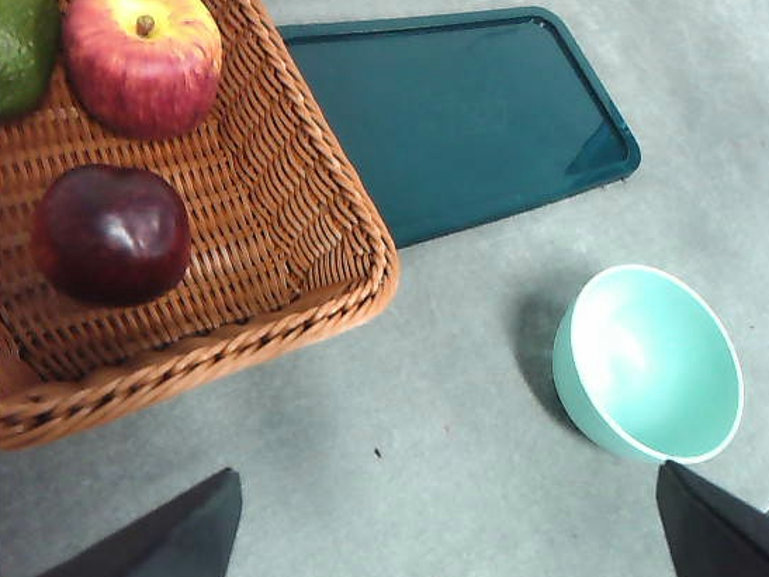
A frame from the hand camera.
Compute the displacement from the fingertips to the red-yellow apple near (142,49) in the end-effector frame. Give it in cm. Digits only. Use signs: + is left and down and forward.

[13.8, -8.7, 20.4]

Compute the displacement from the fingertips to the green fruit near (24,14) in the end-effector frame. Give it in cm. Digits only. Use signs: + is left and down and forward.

[19.0, -10.3, 20.7]

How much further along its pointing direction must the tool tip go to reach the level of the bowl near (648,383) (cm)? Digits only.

28.5

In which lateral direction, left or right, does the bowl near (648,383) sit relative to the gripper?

right

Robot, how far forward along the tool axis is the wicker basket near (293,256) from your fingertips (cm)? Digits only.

23.0

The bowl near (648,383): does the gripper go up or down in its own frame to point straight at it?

down

